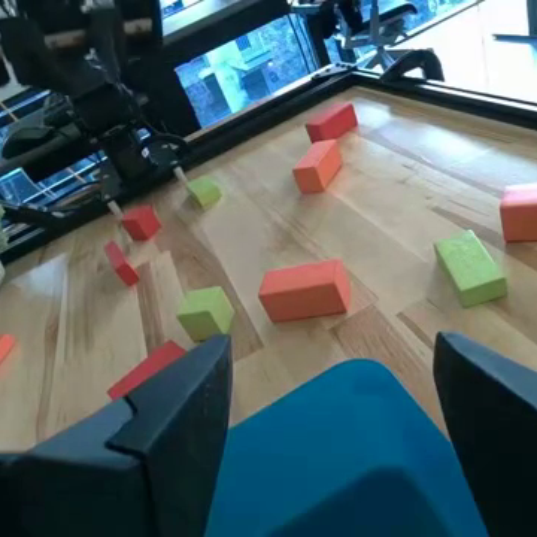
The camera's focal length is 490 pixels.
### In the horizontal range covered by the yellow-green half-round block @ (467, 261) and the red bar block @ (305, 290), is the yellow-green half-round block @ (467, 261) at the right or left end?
right

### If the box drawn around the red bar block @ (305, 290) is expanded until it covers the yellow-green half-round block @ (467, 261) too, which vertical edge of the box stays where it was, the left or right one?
left

